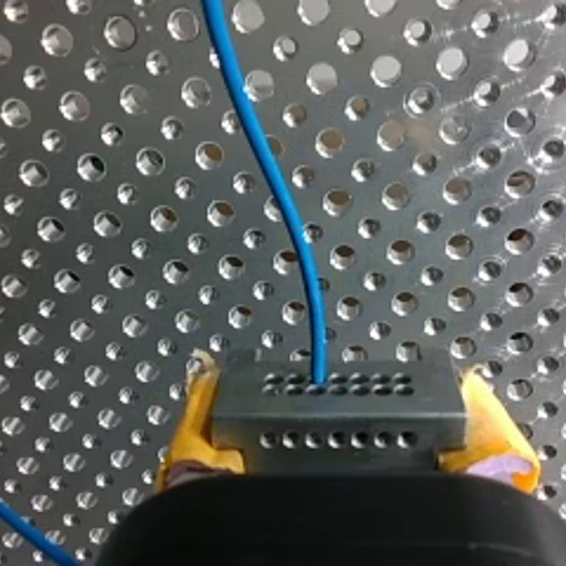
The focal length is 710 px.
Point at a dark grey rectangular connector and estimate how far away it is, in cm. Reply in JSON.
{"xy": [373, 420], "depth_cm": 11.6}
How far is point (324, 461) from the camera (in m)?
0.12
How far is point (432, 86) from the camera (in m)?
0.22
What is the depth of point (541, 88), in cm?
22.0
